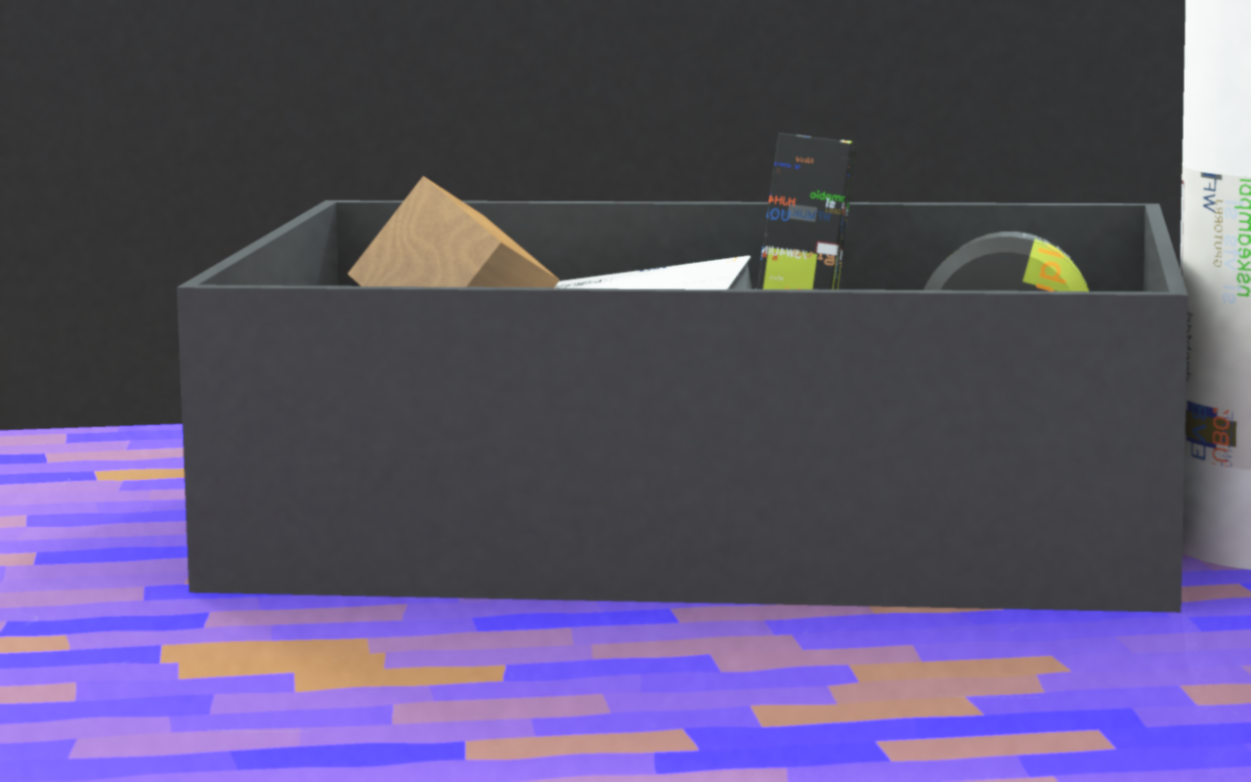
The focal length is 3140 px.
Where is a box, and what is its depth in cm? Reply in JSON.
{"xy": [806, 213], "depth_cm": 130.6}
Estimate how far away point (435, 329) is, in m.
1.19
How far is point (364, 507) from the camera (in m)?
1.21
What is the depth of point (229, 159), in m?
1.87
